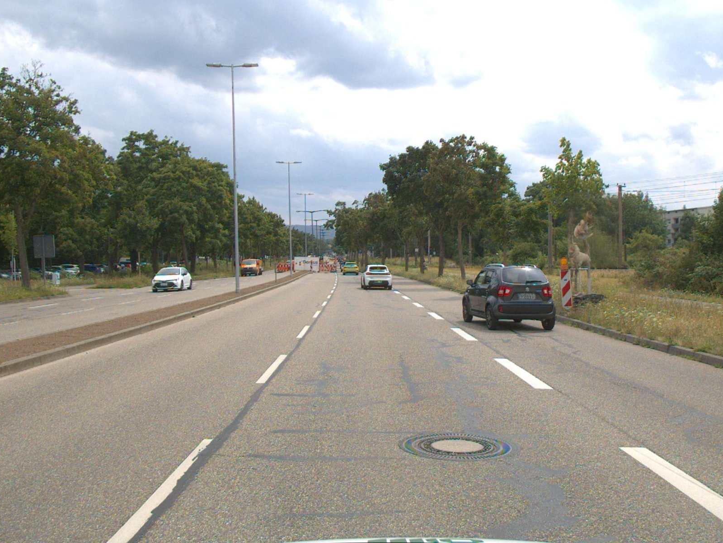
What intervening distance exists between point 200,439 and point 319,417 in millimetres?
1371

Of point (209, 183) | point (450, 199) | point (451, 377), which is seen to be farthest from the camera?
point (209, 183)

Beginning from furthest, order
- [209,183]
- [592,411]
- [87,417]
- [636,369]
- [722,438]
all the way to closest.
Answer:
[209,183]
[636,369]
[592,411]
[87,417]
[722,438]

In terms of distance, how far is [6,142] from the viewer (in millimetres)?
39136

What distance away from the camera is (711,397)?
891 centimetres

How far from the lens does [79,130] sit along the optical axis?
137 ft

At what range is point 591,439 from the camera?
266 inches

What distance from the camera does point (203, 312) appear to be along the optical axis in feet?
73.5

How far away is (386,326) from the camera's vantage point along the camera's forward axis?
60.3 feet

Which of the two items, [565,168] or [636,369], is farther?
[565,168]

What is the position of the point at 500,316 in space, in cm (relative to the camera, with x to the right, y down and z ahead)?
(336, 104, 1744)

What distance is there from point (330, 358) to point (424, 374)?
2.27 meters

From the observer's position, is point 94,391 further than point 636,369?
No

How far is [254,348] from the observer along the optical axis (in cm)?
1377

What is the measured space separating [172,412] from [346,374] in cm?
318

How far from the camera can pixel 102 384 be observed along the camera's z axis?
31.7 feet

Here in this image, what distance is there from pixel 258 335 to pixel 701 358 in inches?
356

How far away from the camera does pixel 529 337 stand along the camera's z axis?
1605cm

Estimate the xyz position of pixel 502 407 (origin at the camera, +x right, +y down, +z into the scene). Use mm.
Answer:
(1605, 1477, 8287)

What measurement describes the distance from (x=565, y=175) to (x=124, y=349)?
16169 millimetres

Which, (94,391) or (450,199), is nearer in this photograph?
(94,391)

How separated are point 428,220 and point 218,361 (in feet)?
198

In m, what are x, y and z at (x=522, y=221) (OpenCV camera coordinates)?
(7.63, -2.25, 34.33)
